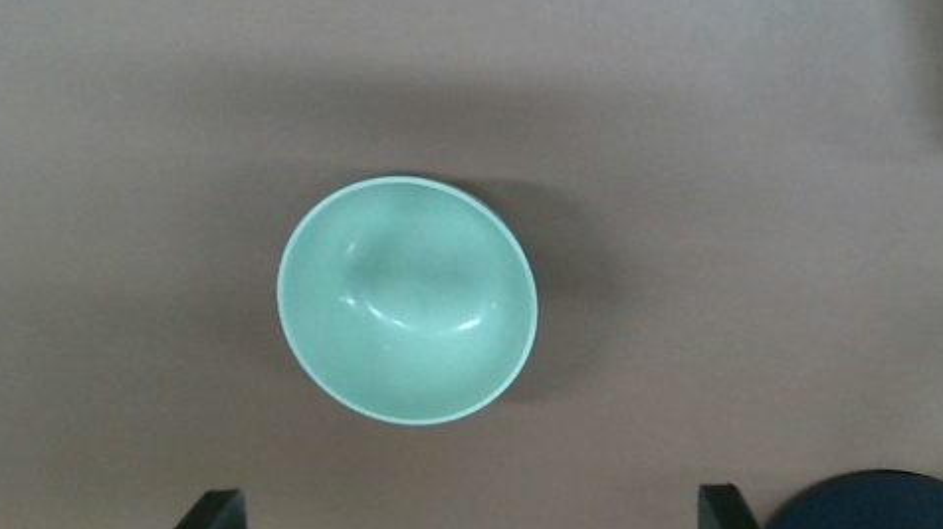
The gap between the jaw tips and the green bowl near (409, 298) is about 28.7 centimetres.
